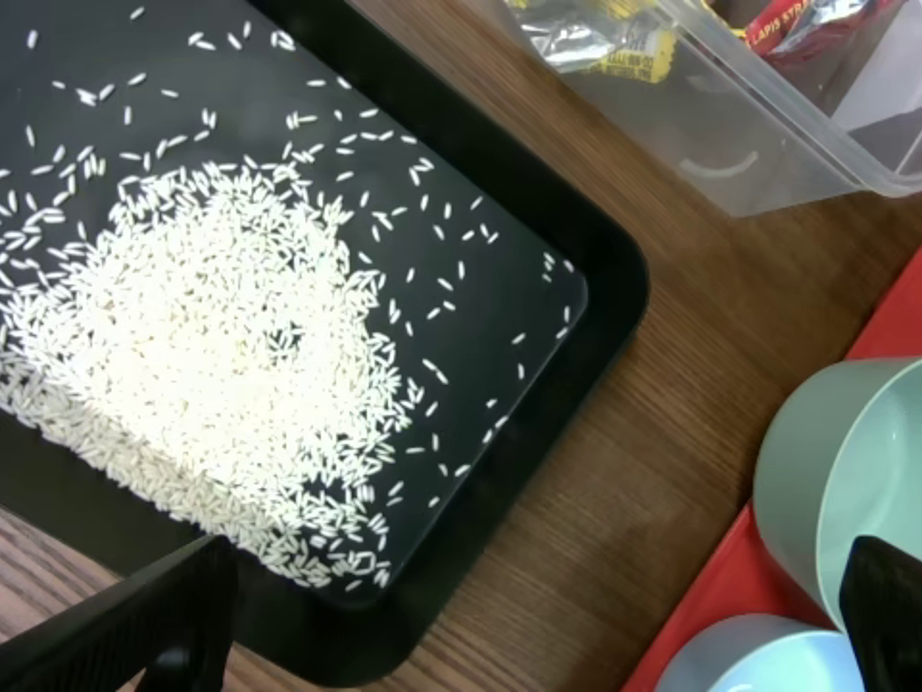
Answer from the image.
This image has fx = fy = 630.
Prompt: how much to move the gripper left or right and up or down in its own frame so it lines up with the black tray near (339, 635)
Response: It's 7.5 cm left and 12.2 cm down.

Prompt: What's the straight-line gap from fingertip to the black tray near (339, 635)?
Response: It's 16.8 cm.

